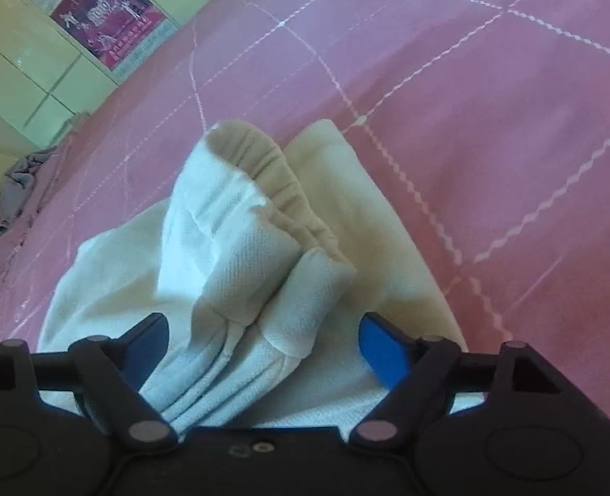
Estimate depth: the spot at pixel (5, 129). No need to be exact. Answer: Around 1.52m.
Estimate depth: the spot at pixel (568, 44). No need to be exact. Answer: Around 0.18m.
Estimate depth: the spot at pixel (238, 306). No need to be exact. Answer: Around 0.13m.
